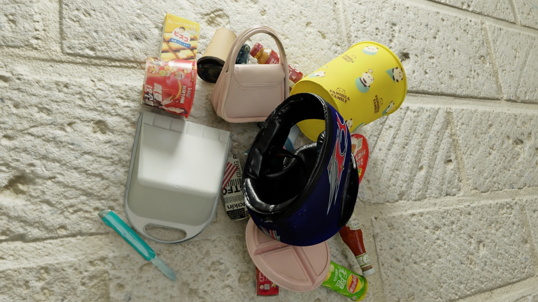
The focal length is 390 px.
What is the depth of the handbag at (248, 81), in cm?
94.4
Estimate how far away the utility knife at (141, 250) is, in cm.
82.1
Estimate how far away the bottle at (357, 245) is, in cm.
104.7
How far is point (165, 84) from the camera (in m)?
0.82
